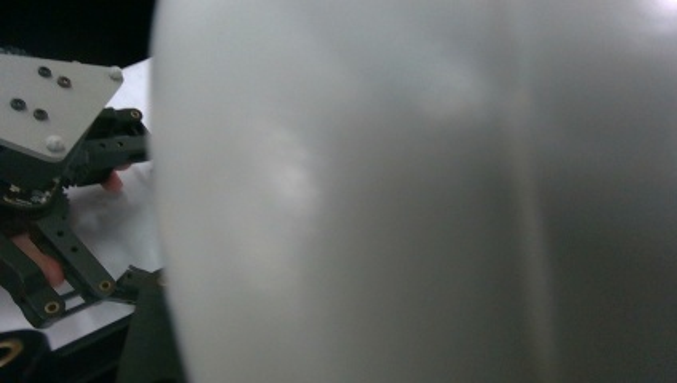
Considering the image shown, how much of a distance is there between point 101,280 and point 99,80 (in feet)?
0.33

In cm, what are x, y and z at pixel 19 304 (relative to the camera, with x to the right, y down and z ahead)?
(-14.6, 5.2, 15.8)

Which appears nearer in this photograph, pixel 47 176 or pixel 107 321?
pixel 47 176

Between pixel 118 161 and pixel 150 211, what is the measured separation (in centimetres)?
5.2

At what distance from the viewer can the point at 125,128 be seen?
0.753ft

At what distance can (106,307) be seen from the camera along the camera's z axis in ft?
0.70

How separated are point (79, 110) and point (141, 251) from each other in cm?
11.1

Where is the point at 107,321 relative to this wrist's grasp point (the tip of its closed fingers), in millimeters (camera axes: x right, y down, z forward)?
(-148, 73, 97)

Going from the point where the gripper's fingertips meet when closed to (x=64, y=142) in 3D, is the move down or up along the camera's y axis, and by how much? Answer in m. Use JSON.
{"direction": "up", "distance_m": 0.028}

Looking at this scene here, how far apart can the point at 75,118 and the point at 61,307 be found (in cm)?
8.8

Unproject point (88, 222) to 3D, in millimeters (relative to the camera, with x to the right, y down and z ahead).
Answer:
(-182, 23, 251)

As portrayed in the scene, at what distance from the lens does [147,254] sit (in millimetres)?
235

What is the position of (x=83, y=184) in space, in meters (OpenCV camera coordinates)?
(-0.173, -0.005, 0.234)

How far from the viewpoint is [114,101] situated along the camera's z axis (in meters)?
0.32

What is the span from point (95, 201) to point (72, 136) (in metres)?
0.13

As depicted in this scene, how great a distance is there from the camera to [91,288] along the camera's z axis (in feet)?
0.56

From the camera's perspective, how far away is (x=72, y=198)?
26.2 cm

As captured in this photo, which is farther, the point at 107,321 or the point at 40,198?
the point at 107,321

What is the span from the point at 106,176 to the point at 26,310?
10.3cm

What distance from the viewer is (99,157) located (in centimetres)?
20.6

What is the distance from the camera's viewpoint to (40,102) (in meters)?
0.15

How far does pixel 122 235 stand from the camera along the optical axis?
245 millimetres

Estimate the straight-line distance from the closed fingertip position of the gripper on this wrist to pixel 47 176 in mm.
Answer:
148
